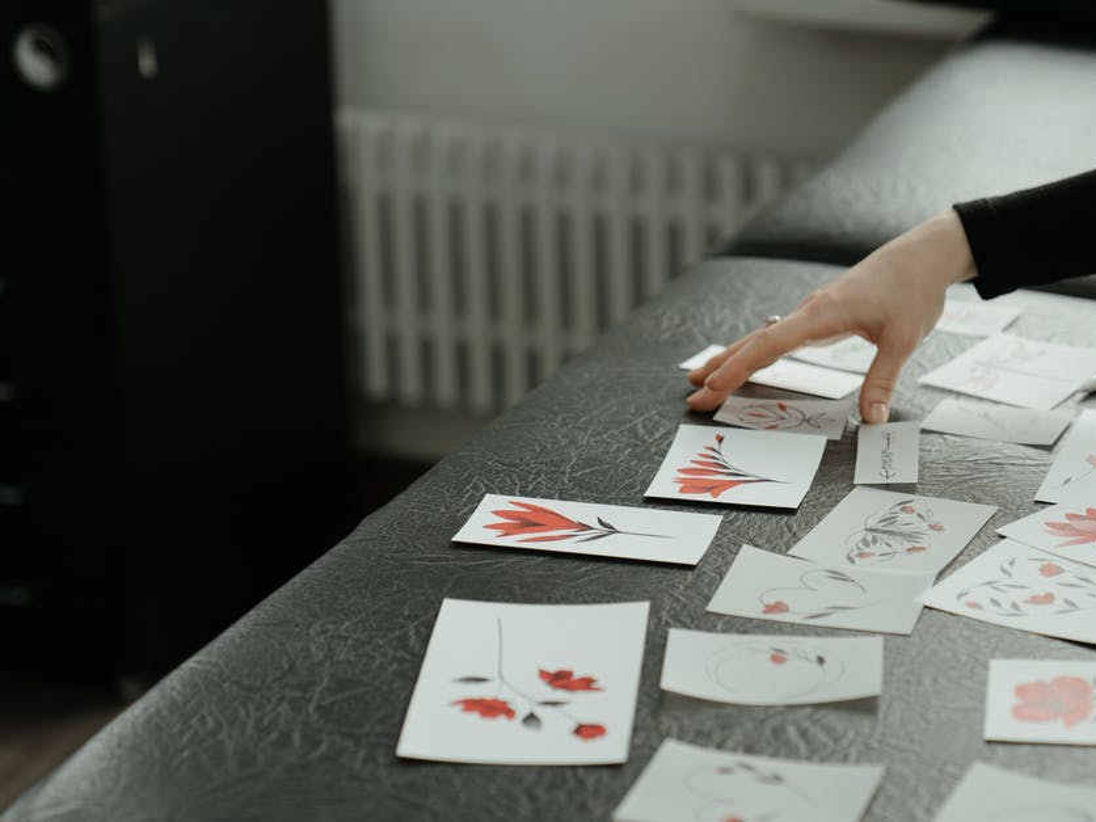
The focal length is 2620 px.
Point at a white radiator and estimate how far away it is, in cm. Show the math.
Position in the image: (514, 248)
Endpoints: (348, 291), (808, 165)
Apparent size = √((808 − 348)² + (291 − 165)²) = 477 px
Real size ≈ 51.3 cm
Distance = focal length × real size / apparent size = 2620 × 51.3 / 477 = 281.8 cm
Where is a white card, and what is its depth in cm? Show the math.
Position in the image: (591, 530)
Endpoints: (469, 519), (715, 535)
Apparent size = √((715 − 469)² + (535 − 519)²) = 247 px
Real size ≈ 12.9 cm
Distance = focal length × real size / apparent size = 2620 × 12.9 / 247 = 136.8 cm
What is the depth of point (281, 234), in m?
2.552
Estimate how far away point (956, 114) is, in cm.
206.5
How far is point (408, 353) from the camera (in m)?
2.898
